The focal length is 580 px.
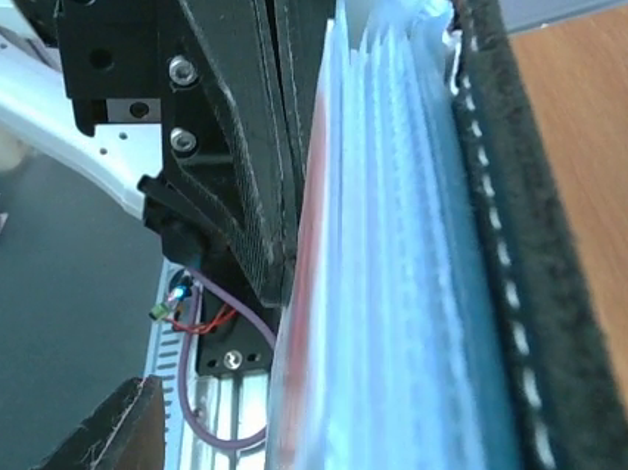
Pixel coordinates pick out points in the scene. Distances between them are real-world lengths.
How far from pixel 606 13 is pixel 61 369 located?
2.051 feet

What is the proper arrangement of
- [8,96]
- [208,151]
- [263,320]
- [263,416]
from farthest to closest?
[263,320], [263,416], [8,96], [208,151]

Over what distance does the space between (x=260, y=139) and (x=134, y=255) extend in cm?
50.3

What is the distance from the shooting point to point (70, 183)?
26.74 inches

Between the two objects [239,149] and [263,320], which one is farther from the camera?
[263,320]

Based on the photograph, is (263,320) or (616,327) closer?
(616,327)

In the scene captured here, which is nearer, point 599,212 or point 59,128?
point 59,128

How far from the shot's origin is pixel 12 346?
0.556 m

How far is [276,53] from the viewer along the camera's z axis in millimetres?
119

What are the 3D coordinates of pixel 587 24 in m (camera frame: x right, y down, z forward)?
(0.267, -0.208, 0.583)

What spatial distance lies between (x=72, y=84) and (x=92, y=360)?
1.369 ft

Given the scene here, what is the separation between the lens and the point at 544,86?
55.3 cm

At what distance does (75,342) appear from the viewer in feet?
1.752

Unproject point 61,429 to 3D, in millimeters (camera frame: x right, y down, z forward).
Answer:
(-216, 166, 483)

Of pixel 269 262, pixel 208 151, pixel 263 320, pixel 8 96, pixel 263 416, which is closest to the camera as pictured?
pixel 269 262

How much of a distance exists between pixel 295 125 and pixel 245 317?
0.389m

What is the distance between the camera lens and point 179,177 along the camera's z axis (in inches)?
5.97

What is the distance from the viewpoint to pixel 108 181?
40.8cm

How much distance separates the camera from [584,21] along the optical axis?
588 millimetres

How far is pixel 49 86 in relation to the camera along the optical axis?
400mm

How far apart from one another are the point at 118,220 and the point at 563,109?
1.485ft

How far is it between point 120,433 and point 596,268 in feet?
1.416

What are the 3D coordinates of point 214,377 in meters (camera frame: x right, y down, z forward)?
(-0.081, 0.115, 0.470)
